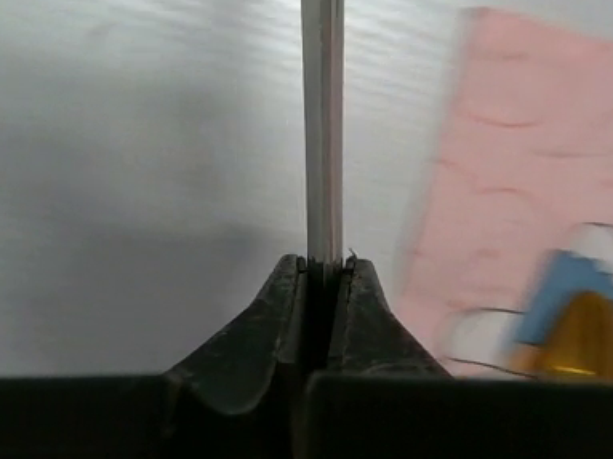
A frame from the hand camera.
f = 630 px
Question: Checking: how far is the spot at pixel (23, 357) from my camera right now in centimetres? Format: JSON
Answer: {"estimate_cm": 18.5}

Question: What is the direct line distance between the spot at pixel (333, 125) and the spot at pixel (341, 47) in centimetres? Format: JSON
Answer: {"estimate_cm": 2.3}

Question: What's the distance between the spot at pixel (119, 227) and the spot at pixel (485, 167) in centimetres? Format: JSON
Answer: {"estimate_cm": 11.6}

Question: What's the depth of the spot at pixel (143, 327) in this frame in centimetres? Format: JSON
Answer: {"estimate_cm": 19.0}

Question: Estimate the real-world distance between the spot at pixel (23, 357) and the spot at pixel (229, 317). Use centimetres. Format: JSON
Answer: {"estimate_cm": 5.8}

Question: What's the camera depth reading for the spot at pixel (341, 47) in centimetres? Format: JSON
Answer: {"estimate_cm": 18.2}

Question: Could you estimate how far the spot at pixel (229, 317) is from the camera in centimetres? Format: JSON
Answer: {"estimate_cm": 19.6}

